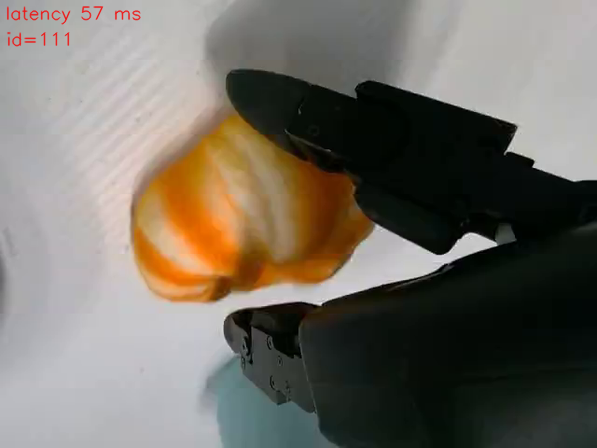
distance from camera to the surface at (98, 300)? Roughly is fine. approximately 17 cm
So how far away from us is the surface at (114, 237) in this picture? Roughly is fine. approximately 15 cm
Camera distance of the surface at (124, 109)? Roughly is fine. approximately 13 cm
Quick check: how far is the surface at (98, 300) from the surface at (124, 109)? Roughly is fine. approximately 9 cm
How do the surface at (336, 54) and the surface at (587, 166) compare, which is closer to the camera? the surface at (336, 54)
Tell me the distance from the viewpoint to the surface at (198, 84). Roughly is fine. approximately 13 cm
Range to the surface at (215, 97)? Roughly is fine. approximately 14 cm
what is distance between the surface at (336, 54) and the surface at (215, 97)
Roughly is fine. approximately 5 cm
